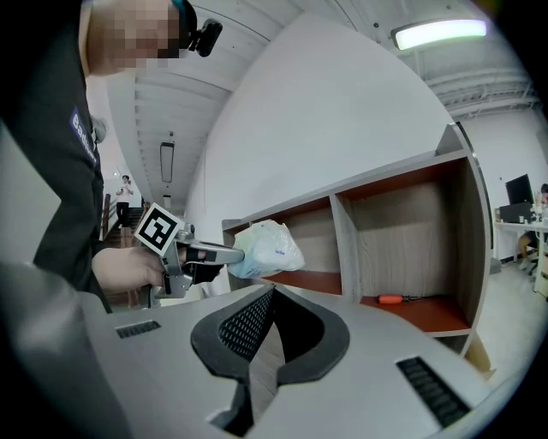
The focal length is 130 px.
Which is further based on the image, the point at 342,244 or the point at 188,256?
the point at 342,244

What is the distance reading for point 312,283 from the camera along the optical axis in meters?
0.314

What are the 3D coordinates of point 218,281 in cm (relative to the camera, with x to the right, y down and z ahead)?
(-57.9, 65.3, 120.4)

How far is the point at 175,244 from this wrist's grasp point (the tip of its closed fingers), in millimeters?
160

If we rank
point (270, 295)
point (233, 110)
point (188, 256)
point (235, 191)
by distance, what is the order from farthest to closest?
point (233, 110)
point (235, 191)
point (188, 256)
point (270, 295)

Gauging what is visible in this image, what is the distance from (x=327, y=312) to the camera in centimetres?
6.5

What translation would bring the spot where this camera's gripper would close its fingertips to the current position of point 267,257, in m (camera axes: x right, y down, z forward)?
(-0.004, 0.004, 0.079)

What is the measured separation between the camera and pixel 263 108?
622 mm

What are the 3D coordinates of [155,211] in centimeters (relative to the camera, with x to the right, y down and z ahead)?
(-19.0, -1.2, 16.4)

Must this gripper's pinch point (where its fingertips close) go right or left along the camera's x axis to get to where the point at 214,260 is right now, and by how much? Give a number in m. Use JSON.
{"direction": "left", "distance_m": 0.099}

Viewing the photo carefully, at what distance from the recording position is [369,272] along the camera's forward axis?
0.280 metres

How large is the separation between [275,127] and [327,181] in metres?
0.399

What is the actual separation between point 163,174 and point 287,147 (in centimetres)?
241.6

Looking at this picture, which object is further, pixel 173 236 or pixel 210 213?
pixel 210 213

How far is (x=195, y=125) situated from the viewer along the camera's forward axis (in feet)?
4.747

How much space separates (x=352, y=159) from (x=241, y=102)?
3.514 feet

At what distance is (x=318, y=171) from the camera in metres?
0.398

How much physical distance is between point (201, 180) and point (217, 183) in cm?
83.5

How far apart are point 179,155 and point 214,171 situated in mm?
1406

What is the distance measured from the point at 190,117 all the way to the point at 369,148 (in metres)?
2.083

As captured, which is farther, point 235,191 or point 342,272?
point 235,191

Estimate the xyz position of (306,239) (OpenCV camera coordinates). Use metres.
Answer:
(0.111, 0.073, 0.436)

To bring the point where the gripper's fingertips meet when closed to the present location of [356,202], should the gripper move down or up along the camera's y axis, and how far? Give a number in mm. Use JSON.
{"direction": "up", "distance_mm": 95}

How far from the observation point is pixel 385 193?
0.255 metres

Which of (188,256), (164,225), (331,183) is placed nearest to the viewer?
(164,225)

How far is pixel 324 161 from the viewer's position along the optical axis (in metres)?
0.380

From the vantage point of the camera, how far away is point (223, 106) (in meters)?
1.213
